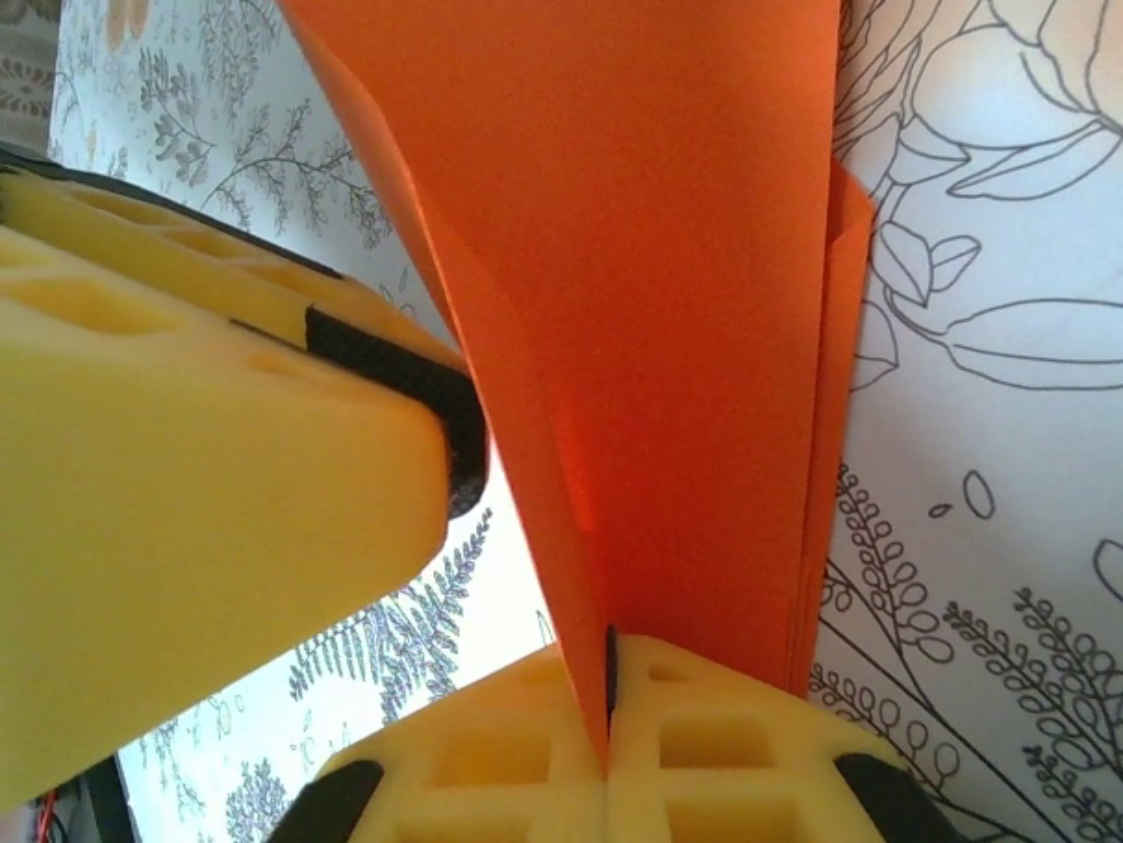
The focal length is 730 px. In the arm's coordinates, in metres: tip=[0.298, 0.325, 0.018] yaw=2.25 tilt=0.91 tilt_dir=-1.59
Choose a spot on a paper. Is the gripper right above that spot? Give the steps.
Paper: pixel (651, 230)
Going straight down, the gripper lands at: (640, 663)
Offset right in the picture: about 0.014 m
Offset up in the picture: about 0.054 m
Picture right, in the arm's axes = (cos(yaw), sin(yaw)) = (cos(2.25), sin(2.25)) = (-0.628, 0.778)
Picture up, in the arm's axes = (-sin(yaw), cos(yaw)) = (-0.778, -0.628)
Move = offset right * picture right + offset up * picture up = 0.014 * (-0.628, 0.778) + 0.054 * (-0.778, -0.628) = (-0.051, -0.023) m
Target = tip + move = (0.298, 0.325) + (-0.051, -0.023) = (0.247, 0.302) m
Distance to move = sqrt((-0.051)^2 + (-0.023)^2) = 0.056 m
Lined up (within 0.02 m)? 0.056 >= 0.02, so no
